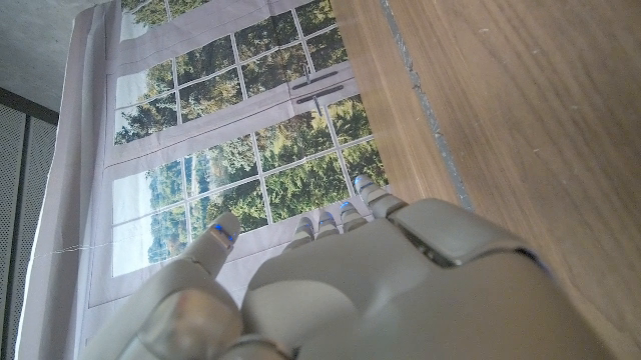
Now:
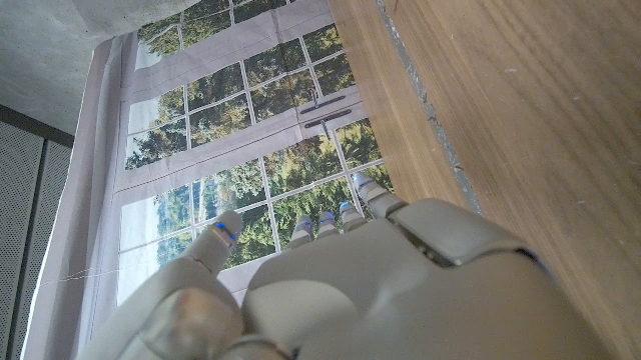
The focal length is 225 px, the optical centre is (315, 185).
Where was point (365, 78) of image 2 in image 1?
[357, 53]
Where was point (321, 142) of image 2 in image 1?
[312, 118]
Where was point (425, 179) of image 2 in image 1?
[410, 150]
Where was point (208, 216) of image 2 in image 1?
[201, 190]
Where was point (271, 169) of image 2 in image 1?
[263, 144]
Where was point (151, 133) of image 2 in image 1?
[140, 108]
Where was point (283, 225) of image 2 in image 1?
[275, 199]
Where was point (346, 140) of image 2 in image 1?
[337, 116]
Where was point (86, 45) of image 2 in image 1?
[66, 13]
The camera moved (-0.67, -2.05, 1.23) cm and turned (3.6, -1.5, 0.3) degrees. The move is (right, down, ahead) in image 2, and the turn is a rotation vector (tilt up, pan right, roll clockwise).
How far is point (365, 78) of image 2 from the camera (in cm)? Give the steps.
Same point in image 1: (357, 53)
Lens distortion: small, but non-square pixels can throw off triangulation
Estimated depth ≈ 49.8 cm
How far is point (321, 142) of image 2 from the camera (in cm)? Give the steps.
Same point in image 1: (312, 118)
Lens distortion: small
Without the rotation = (312, 118) rotated by (-3.6, 1.5, -0.3) degrees = (318, 133)
Disparity in y = 133 - 142 = -9 px, too small to triangulate
Estimated depth ≈ 56.5 cm
